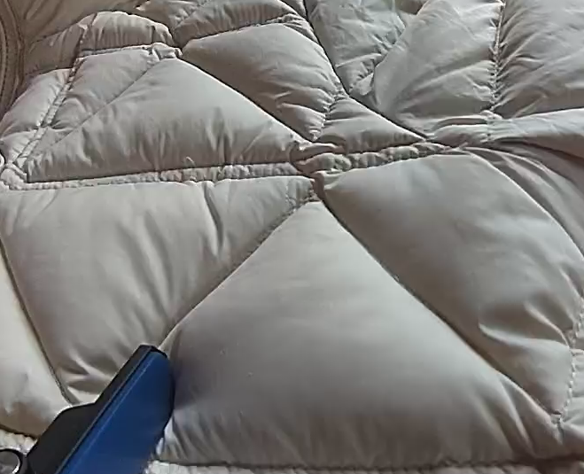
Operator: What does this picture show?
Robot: It shows a puffy, pale quilted item with stitched seams filling the view, with a blue and black gripper part at the lower left.
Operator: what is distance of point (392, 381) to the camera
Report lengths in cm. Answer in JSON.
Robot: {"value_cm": 9.8}
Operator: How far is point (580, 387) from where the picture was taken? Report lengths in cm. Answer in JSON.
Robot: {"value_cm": 9.3}
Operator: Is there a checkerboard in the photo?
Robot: No, there is no checkerboard in view.
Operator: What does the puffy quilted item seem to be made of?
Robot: Smooth, padded fabric
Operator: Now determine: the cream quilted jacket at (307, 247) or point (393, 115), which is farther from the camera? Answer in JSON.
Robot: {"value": "point (393, 115)"}
